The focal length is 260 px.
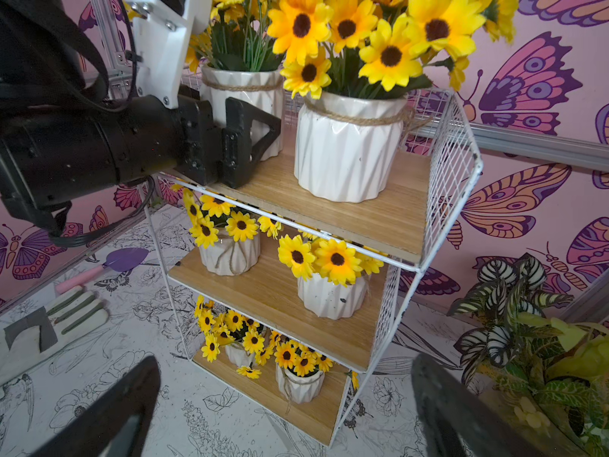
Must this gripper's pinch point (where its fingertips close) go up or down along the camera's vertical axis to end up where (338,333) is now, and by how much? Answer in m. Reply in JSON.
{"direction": "down", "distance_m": 0.068}

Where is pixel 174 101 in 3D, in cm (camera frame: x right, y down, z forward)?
(-10.2, -9.2, 19.1)

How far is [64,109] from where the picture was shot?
14.7 centimetres

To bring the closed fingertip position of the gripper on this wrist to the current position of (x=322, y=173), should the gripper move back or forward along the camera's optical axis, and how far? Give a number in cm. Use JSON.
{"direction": "forward", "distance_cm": 12.2}

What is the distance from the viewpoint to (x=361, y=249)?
20.3 cm

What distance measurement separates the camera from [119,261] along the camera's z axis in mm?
654

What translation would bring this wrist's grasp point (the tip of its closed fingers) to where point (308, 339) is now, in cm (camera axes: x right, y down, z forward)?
(1.0, 7.1, 20.6)

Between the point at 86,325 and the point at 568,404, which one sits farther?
the point at 86,325

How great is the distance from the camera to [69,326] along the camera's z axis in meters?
0.525

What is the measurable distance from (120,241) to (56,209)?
28.02 inches

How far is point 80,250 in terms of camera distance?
0.747 m

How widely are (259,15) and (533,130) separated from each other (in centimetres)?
48.1

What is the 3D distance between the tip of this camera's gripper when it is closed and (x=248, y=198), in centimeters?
15.4

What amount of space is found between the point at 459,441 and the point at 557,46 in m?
0.539

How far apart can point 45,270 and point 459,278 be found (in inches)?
43.40

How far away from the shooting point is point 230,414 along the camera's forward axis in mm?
452

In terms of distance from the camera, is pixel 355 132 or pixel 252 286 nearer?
pixel 355 132

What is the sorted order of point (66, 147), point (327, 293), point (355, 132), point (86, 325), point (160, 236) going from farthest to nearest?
point (160, 236) → point (86, 325) → point (327, 293) → point (355, 132) → point (66, 147)

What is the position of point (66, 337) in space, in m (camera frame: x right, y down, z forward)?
(-0.505, 0.216, 0.509)

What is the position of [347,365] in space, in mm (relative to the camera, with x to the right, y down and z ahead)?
(46, 141, 291)

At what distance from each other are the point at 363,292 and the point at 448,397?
23.5 centimetres

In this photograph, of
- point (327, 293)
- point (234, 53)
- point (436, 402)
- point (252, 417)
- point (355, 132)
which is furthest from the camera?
point (252, 417)

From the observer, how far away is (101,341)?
1.698ft

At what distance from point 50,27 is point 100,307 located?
0.624 metres

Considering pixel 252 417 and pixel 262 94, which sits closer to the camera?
pixel 262 94

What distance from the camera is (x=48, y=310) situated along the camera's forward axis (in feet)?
1.789

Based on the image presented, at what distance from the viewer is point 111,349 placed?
51.0 centimetres
